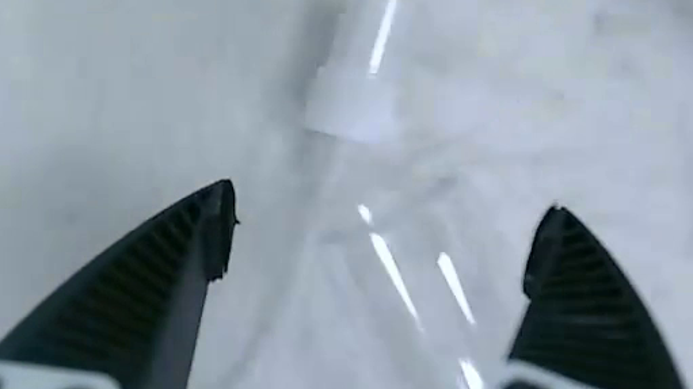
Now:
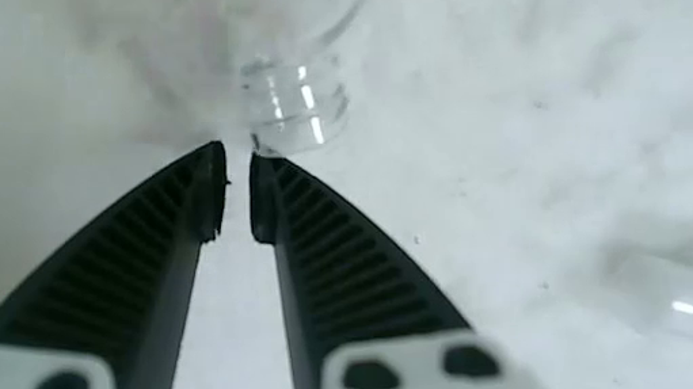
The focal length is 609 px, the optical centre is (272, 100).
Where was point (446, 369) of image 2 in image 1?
on the gripper
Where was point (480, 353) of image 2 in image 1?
on the gripper
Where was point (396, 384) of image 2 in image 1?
on the gripper
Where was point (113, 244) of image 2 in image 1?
on the gripper
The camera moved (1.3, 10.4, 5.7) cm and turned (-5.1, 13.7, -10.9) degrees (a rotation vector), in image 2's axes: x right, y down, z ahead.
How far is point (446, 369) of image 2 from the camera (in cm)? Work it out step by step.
Same point in image 1: it moves with the camera, so can't triangulate
Estimated depth ~ 7.9 cm
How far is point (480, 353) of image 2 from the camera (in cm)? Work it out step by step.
Same point in image 1: it moves with the camera, so can't triangulate
Estimated depth ~ 8.1 cm
